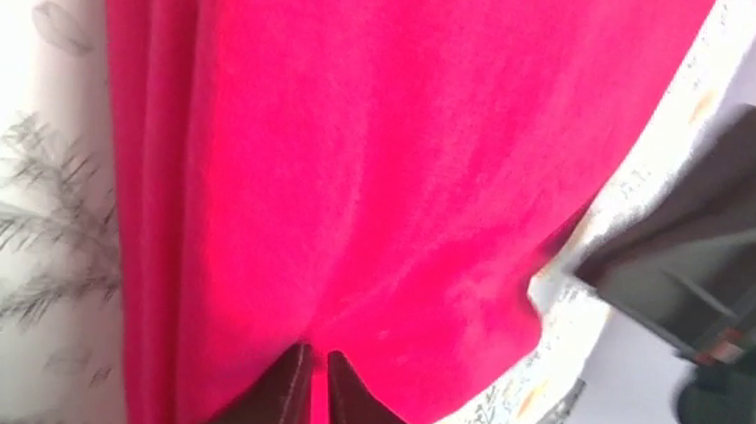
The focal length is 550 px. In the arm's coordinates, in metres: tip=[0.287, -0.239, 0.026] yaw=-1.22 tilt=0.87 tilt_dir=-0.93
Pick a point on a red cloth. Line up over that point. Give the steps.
Red cloth: at (363, 141)
Where the gripper would land: (310, 357)
Offset right in the picture ~ 0.020 m
Offset up in the picture ~ 0.055 m
Picture right, in the arm's axes = (cos(yaw), sin(yaw)) = (cos(-1.22), sin(-1.22)) = (0.344, -0.939)
Picture up, in the arm's axes = (-sin(yaw), cos(yaw)) = (0.939, 0.344)
Move = offset right * picture right + offset up * picture up = 0.020 * (0.344, -0.939) + 0.055 * (0.939, 0.344) = (0.059, 0.000) m
Goal = tip + move = (0.287, -0.239) + (0.059, 0.000) = (0.346, -0.239) m
Length of the move = sqrt(0.059**2 + 0.000**2) = 0.059 m
Lined up before moving (within 0.02 m)? 0.059 >= 0.02, so no
